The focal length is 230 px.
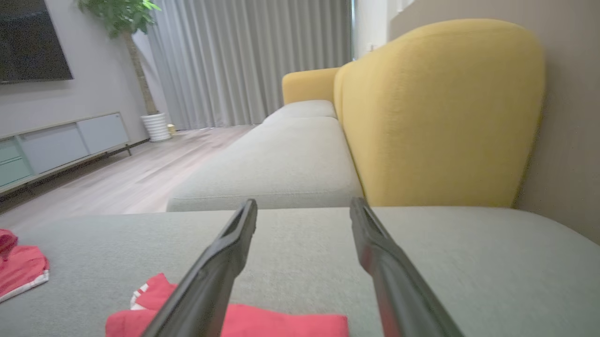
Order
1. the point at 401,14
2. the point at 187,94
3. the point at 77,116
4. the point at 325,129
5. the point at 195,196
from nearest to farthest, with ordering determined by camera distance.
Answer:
the point at 195,196
the point at 325,129
the point at 401,14
the point at 77,116
the point at 187,94

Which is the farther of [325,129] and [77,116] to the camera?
[77,116]

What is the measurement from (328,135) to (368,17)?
1.75 m

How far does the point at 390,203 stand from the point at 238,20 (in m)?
3.76

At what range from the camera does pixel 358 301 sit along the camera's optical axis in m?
0.23

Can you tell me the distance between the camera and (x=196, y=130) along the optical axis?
3.77 metres

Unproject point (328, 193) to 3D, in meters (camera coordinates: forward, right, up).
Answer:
(0.588, 0.072, -0.017)

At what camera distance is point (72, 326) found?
0.24 meters

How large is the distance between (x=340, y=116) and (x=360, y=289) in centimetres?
151.0

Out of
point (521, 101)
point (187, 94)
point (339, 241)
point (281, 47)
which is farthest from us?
point (187, 94)

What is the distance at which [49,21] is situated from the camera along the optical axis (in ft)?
6.66

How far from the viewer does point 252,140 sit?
1.02m

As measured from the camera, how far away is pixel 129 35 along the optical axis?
9.245ft

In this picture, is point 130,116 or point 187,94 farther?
point 187,94

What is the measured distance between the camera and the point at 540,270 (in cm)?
25.2

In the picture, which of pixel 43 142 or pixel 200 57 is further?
pixel 200 57

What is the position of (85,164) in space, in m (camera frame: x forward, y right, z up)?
(2.519, -2.417, 0.248)

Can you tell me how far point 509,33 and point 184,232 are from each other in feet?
2.16

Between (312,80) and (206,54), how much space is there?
1.90 meters

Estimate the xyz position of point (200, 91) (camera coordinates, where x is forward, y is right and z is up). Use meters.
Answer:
(3.667, -1.588, 1.538)

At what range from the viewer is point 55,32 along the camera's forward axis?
209.2 centimetres

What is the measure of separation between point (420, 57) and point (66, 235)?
75.3 cm

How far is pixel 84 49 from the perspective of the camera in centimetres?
243.1
